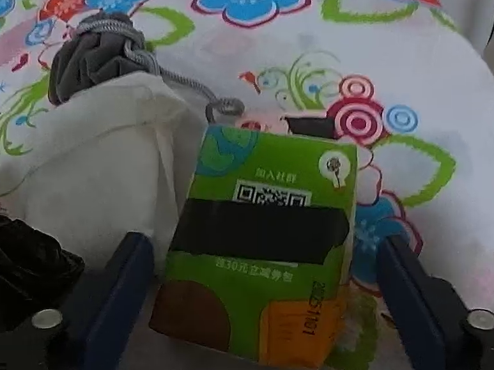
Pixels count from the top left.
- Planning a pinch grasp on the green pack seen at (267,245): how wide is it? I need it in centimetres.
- ~5.4 centimetres.
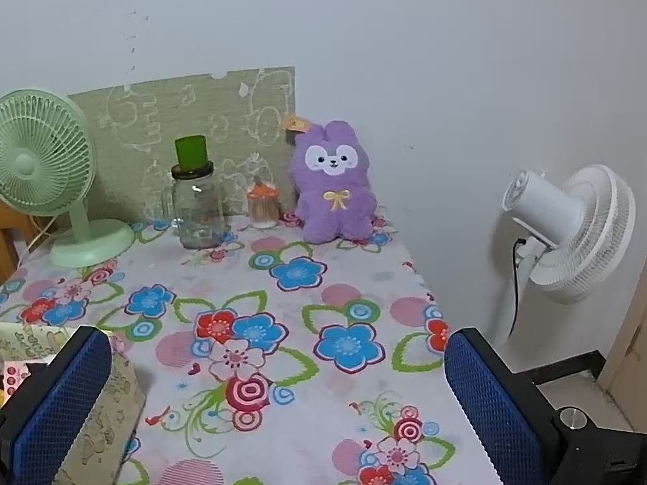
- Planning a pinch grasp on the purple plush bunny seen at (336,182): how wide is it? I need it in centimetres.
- ~12.8 centimetres.
